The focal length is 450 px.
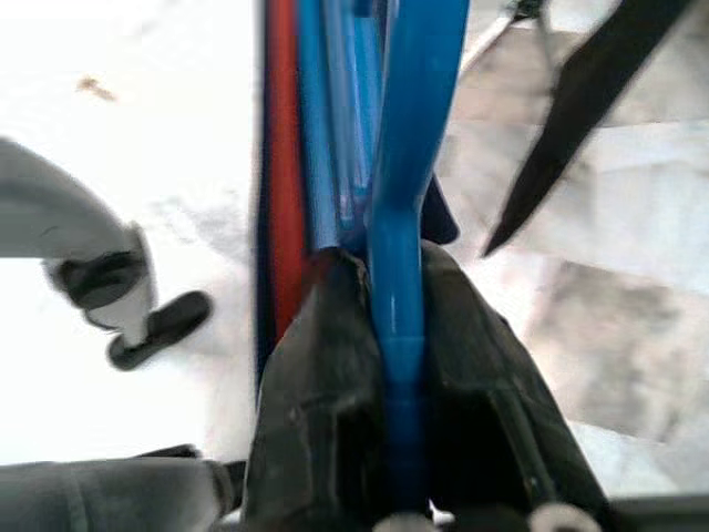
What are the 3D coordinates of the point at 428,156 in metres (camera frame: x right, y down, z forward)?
(0.010, -0.014, 0.061)

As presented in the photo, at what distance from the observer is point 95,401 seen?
760 millimetres

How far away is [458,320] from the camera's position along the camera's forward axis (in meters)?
0.062

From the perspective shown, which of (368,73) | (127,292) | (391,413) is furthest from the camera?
(127,292)

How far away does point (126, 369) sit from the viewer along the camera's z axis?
2.500 feet

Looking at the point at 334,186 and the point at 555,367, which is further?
the point at 555,367

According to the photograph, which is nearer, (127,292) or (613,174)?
(127,292)

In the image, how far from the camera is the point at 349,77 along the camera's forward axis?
0.350ft

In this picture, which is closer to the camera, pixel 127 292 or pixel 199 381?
pixel 127 292

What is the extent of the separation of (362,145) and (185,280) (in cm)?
82.4

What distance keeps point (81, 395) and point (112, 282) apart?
428mm

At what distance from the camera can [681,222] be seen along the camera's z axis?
39.00 inches

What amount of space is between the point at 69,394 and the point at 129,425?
118 mm

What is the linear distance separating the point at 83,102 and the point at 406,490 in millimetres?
1170

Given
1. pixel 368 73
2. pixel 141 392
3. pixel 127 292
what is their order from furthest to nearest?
pixel 141 392 > pixel 127 292 > pixel 368 73

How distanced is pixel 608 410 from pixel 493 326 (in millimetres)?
941

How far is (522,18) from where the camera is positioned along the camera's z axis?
2.625ft

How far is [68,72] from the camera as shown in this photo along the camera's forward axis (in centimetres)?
101.5

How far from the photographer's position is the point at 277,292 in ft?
0.343

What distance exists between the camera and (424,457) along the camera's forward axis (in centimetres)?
6.1

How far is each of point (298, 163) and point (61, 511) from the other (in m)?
0.256

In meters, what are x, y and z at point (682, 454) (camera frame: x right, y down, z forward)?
(0.592, 0.353, 0.826)

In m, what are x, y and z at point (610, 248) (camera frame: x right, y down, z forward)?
(0.537, -0.025, 0.957)
